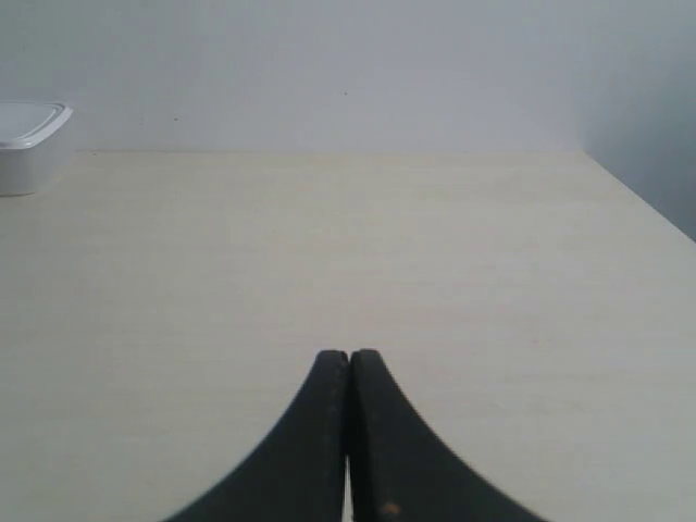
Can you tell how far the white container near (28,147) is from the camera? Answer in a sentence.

The range from the camera to the white container near (28,147) is 21.4 in.

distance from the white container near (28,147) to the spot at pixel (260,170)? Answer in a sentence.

The spot at pixel (260,170) lies at a distance from the white container near (28,147) of about 9.4 in.

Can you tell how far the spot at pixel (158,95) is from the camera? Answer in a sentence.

From where the picture was taken, the spot at pixel (158,95) is about 25.4 in away.

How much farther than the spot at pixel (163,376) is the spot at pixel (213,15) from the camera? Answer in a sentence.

How much farther the spot at pixel (213,15) is than the spot at pixel (163,376) from the camera: 9.6 in.

